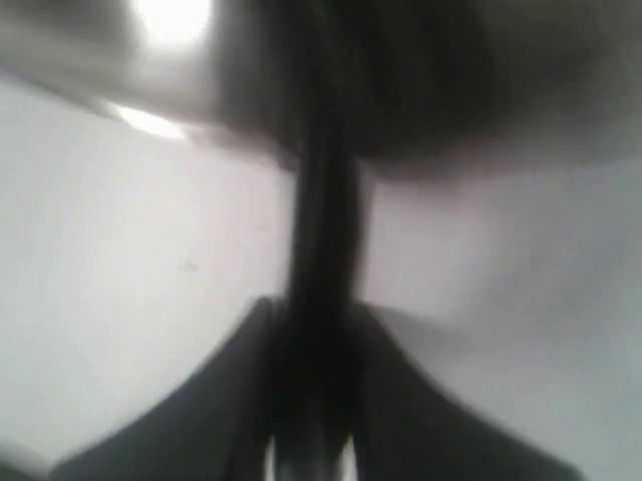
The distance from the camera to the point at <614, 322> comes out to eleven centimetres.
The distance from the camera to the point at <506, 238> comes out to ten centimetres.
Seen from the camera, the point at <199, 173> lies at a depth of twelve centimetres.
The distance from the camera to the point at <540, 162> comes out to ten centimetres.
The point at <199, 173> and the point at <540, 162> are seven centimetres apart.
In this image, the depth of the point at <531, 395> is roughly twelve centimetres.
